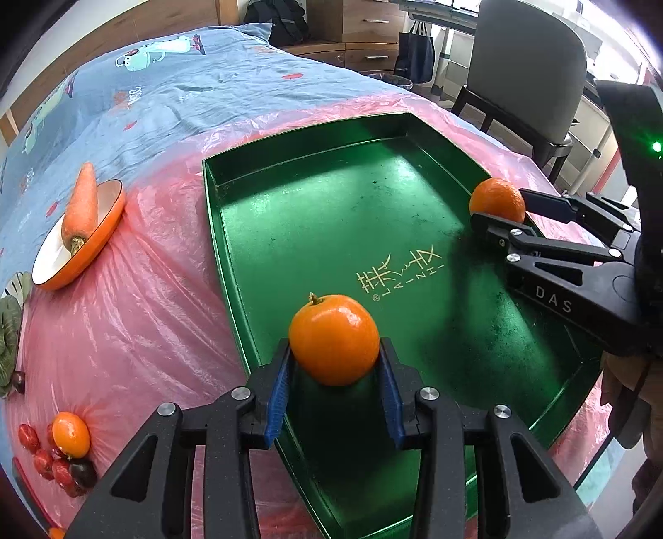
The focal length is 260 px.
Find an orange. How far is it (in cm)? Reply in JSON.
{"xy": [332, 333], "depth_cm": 9.9}
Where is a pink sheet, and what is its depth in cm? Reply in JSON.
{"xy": [136, 336], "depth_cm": 13.4}
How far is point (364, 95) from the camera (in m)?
0.311
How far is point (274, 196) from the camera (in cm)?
19.9
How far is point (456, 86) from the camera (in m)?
1.127
